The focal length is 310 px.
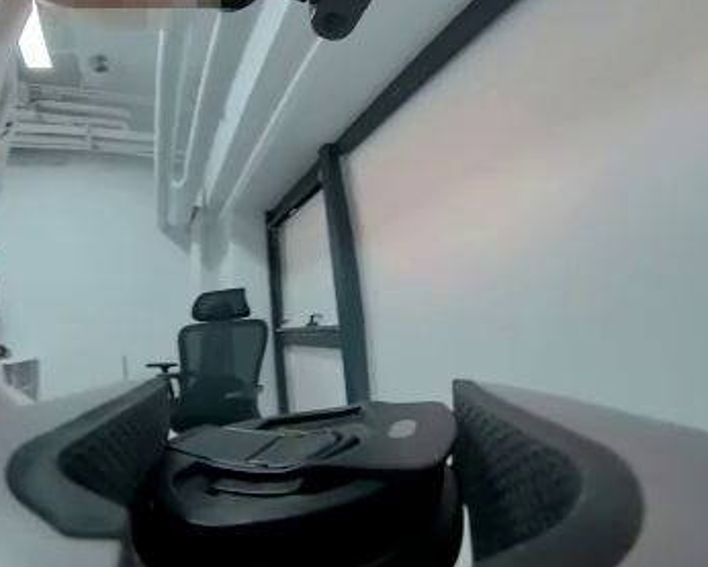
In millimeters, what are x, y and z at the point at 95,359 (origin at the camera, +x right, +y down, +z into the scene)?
(-2200, 743, 2151)

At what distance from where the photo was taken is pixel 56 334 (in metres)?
1.965

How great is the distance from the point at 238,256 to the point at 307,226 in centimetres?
63.8

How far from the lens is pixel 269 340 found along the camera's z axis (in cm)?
203.1

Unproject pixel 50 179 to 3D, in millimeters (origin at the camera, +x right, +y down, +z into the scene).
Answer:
(-2852, -905, 1991)

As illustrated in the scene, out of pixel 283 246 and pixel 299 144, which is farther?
pixel 283 246

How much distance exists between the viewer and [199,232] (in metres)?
2.453

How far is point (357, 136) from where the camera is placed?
1.265 metres

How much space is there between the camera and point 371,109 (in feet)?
3.761

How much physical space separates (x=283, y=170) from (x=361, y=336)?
970 mm

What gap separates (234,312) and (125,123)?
218.8cm

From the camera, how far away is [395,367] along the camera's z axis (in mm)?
1180

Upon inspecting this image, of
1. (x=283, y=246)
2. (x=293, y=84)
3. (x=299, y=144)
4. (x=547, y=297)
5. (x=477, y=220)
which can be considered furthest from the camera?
(x=283, y=246)

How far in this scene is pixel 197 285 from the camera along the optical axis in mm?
2389

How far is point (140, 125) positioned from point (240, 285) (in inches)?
73.66

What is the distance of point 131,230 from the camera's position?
244.0 cm

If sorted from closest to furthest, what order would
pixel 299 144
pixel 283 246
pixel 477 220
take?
1. pixel 477 220
2. pixel 299 144
3. pixel 283 246

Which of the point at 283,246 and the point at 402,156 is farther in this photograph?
the point at 283,246

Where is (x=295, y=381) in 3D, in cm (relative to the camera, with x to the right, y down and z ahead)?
(-34.6, 61.1, 188.0)

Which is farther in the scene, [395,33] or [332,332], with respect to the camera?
[332,332]

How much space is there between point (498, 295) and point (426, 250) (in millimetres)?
291

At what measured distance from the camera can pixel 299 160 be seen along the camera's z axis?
1504 millimetres

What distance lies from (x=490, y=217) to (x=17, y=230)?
11.493 ft
